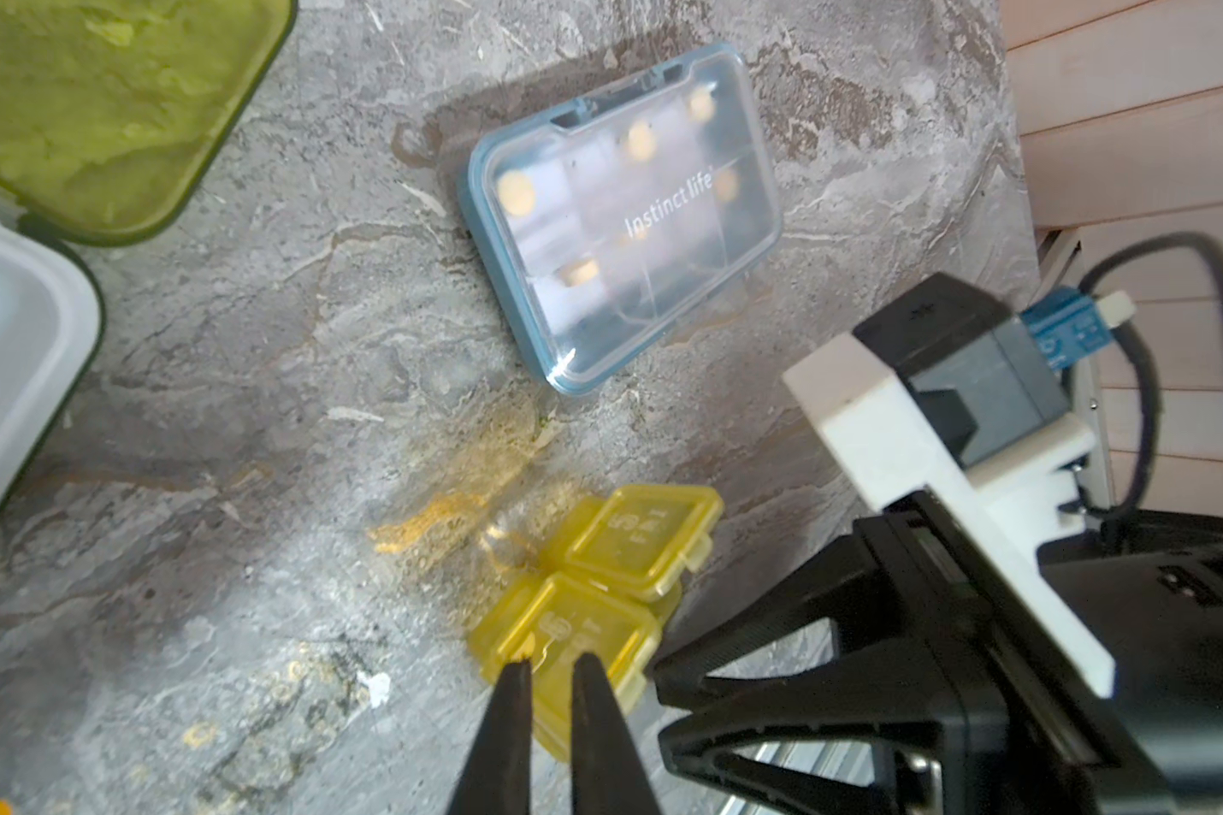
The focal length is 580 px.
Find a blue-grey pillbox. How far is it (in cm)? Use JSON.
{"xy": [620, 213], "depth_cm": 15.8}
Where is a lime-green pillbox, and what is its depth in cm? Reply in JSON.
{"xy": [13, 8], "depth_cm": 10.3}
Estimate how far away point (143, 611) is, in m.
0.117
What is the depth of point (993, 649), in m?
0.141
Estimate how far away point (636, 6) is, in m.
0.190
